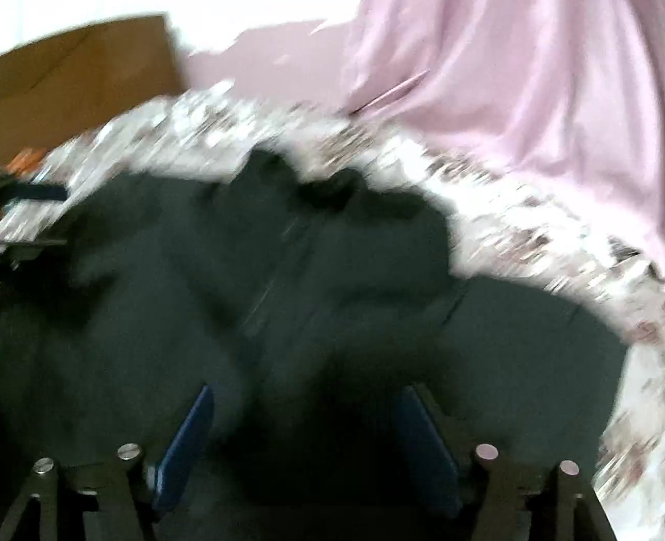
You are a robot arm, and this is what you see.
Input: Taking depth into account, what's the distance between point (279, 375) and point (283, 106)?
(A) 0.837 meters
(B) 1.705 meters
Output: (A) 0.837 meters
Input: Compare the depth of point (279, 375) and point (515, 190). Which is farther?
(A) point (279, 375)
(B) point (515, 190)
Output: (B) point (515, 190)
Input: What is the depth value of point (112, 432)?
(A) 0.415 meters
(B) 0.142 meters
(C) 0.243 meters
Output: (B) 0.142 meters
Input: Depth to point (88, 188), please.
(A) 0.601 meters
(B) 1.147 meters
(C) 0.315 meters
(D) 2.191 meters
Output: (A) 0.601 meters
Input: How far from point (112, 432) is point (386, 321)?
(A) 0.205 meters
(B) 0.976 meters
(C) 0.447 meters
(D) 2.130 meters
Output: (A) 0.205 meters
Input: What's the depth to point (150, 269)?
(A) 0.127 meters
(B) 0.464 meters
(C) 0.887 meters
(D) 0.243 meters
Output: (D) 0.243 meters
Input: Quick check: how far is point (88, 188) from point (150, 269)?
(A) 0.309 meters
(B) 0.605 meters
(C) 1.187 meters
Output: (B) 0.605 meters
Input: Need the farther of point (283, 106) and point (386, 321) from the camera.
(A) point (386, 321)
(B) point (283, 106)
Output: (B) point (283, 106)
